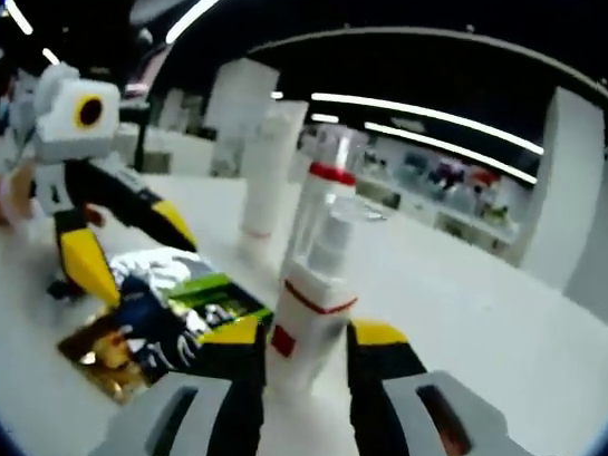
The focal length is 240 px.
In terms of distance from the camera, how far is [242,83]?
12.669 feet

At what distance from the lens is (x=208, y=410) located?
0.149 ft

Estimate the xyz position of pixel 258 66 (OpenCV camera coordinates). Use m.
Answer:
(-0.925, -3.188, 3.835)

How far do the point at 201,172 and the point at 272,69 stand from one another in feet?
10.798

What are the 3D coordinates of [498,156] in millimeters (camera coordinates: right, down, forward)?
(3875, -1389, 3391)

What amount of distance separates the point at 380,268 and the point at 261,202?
211 mm

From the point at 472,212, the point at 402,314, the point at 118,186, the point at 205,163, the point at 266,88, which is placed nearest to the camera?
the point at 118,186

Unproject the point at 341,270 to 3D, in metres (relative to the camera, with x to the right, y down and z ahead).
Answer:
(0.015, 0.017, 0.090)

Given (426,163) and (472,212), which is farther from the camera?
(426,163)

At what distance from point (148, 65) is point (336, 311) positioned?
95.2 cm

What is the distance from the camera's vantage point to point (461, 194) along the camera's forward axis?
2.757m

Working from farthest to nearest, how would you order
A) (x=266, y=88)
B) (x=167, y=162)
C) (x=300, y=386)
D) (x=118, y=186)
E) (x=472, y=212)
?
(x=266, y=88) → (x=472, y=212) → (x=167, y=162) → (x=118, y=186) → (x=300, y=386)

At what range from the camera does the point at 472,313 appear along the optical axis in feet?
0.864

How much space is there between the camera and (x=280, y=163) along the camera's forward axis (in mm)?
246

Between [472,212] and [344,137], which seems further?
[472,212]

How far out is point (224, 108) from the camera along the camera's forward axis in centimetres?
399.5

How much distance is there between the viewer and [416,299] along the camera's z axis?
27.9cm

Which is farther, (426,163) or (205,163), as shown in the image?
(426,163)

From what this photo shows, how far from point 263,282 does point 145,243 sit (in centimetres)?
15.0

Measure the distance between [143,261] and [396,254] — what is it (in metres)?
0.412

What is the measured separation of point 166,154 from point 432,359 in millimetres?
2181

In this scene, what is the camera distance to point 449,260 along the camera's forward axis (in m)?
0.482

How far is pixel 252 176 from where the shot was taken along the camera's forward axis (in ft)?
0.865
